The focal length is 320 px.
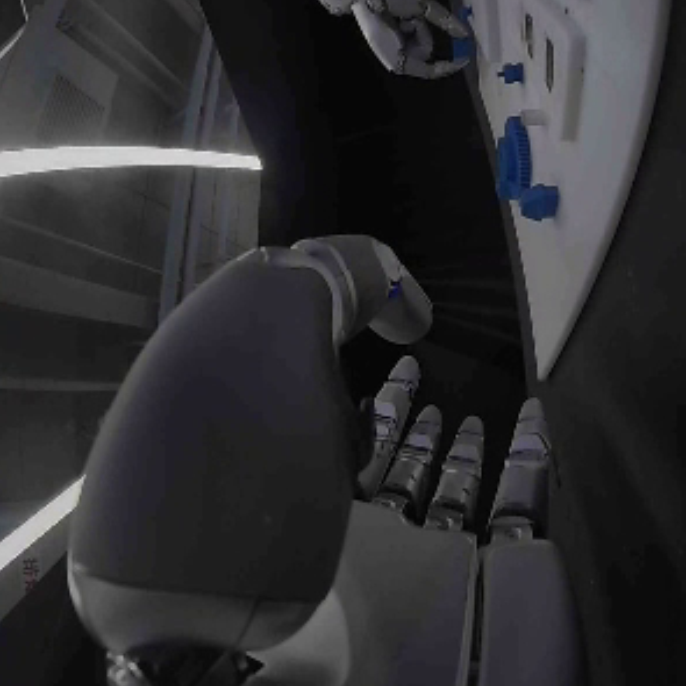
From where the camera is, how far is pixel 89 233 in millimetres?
1713

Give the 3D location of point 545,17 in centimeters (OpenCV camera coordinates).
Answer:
(11.1, -13.2, 11.3)

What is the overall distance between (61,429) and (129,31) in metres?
2.601

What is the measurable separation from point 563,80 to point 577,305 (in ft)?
0.326

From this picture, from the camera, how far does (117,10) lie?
1603 mm

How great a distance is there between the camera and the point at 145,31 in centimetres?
188.7

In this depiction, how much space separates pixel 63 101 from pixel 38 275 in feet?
3.498

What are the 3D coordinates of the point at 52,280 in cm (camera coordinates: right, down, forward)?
(-171.7, -27.0, 137.7)

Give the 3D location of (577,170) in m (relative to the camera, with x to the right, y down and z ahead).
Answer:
(0.127, -0.069, 0.134)

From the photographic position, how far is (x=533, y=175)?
0.213m

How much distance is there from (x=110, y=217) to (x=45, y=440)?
4.441 ft

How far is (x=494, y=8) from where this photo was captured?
205 mm

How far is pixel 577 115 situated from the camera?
120mm

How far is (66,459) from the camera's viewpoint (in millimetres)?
1611

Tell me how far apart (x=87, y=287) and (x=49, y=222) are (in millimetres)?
471

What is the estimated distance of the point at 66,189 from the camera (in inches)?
59.78

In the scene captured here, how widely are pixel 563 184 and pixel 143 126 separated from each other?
2.927 m

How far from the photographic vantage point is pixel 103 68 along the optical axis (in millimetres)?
1627
